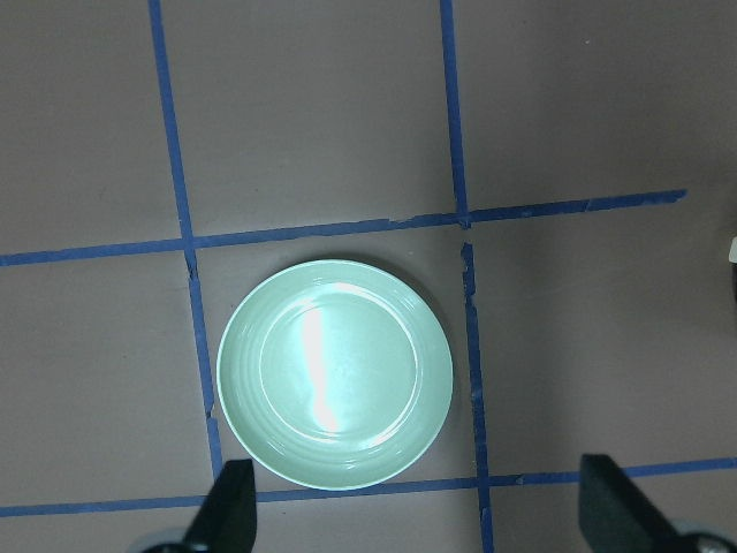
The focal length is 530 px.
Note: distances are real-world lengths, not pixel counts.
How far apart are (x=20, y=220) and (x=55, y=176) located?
5.3 centimetres

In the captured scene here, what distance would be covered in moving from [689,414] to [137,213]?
1.719 ft

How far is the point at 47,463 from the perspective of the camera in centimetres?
50.7

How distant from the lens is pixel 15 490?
0.512 meters

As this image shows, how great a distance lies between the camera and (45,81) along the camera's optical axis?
0.462 metres

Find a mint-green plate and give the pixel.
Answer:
[334, 375]

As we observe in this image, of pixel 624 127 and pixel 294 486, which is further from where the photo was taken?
pixel 294 486

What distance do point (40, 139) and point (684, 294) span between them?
580 mm

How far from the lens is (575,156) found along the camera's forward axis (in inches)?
17.79

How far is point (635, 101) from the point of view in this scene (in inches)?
17.51

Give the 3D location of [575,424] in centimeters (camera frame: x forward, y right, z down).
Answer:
(48.1, 18.2, 13.5)

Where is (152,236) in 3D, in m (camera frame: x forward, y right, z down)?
(0.475, -0.197, -0.035)

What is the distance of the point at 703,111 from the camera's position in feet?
1.456

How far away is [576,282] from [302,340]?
247mm

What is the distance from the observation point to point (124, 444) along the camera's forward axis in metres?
0.501

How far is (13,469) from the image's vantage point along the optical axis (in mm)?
509

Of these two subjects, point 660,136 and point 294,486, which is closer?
point 660,136
